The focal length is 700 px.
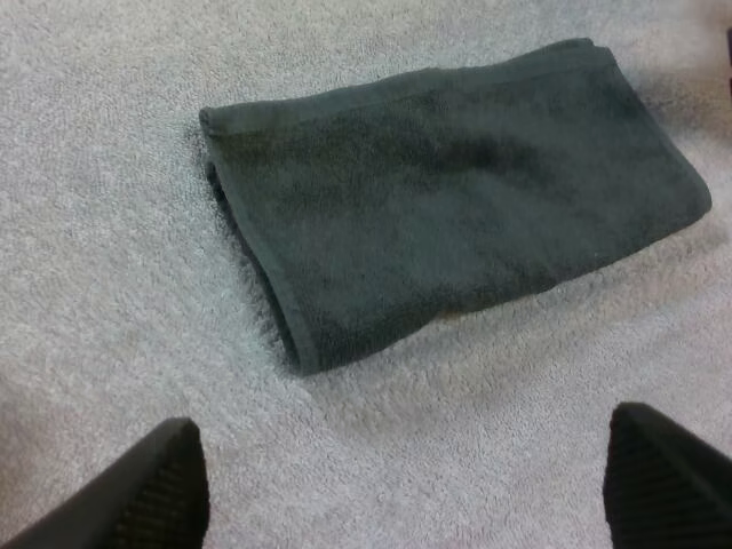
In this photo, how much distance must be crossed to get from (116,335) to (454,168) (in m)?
0.205

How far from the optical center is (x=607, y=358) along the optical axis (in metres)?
0.395

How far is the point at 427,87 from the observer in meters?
0.400

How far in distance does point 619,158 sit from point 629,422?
0.388 m

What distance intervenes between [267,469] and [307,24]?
0.251 metres

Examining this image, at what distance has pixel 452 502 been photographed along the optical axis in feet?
1.093

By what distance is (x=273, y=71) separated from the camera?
0.386 meters

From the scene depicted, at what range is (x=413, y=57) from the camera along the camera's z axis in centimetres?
42.5

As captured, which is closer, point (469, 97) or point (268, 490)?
point (268, 490)

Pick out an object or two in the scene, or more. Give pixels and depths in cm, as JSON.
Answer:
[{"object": "towel", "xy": [458, 195], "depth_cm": 39.7}]

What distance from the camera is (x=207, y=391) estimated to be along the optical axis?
1.023ft

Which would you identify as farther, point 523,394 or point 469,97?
point 469,97

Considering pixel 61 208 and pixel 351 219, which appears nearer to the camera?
pixel 61 208

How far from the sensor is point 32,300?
0.300m

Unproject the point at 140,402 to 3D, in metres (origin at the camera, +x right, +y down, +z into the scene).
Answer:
(-0.104, 0.050, 0.300)

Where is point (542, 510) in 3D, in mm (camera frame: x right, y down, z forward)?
(80, 111, 348)

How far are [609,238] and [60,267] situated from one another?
302 millimetres

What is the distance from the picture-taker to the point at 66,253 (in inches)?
12.30
